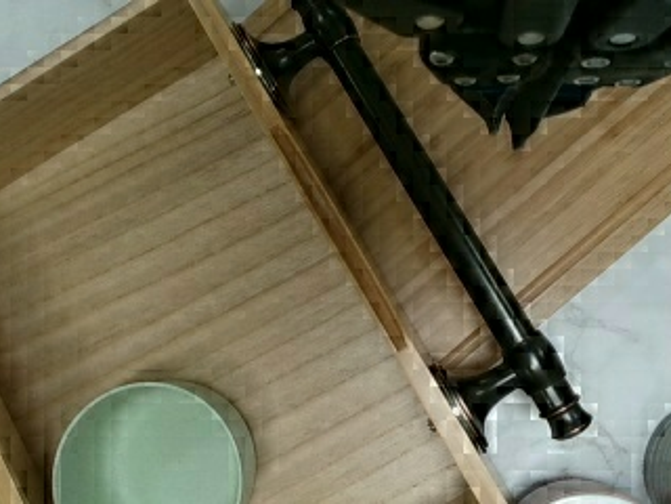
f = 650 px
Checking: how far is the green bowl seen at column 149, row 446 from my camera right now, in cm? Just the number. 43.1
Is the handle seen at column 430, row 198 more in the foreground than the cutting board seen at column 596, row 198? yes
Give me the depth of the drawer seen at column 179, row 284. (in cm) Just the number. 44.3
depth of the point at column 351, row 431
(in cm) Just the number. 42.0
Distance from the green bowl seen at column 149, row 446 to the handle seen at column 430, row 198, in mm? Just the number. 243
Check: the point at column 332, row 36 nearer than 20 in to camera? yes
